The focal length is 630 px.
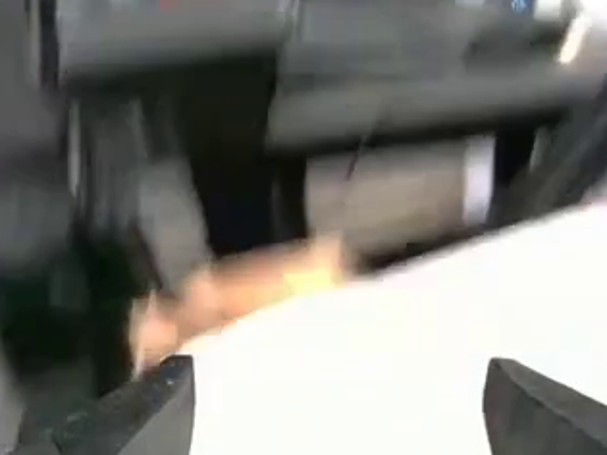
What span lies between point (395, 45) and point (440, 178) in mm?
160

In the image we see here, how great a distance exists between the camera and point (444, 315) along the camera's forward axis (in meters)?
0.230

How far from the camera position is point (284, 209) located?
56.1cm

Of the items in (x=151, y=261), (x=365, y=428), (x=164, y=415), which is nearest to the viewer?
(x=164, y=415)

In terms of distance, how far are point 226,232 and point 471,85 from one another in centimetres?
24.8

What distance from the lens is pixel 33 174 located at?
0.215m

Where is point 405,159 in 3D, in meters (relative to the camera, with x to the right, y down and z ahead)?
(0.084, -0.056, 0.528)

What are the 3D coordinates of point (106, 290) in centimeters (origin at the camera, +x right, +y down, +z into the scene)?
(-7.5, 2.4, 23.5)

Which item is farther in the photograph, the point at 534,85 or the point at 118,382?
the point at 534,85

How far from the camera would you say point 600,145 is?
254 millimetres

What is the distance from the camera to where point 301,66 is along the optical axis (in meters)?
0.613

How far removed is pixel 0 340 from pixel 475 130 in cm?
39.2

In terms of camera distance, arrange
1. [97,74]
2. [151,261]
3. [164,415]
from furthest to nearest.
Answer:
[97,74], [151,261], [164,415]

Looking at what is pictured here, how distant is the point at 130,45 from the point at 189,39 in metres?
0.051

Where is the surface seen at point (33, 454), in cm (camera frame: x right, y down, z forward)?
(-3.0, 2.5, 6.6)

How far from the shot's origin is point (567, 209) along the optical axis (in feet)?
0.862

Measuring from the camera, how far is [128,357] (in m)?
0.269

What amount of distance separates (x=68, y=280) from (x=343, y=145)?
1.117 ft

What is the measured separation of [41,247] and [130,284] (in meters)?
0.042

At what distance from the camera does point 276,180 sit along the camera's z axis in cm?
54.8

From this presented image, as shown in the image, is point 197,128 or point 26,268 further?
point 197,128

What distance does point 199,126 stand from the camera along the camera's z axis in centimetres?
53.0

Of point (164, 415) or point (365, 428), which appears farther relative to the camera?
point (365, 428)
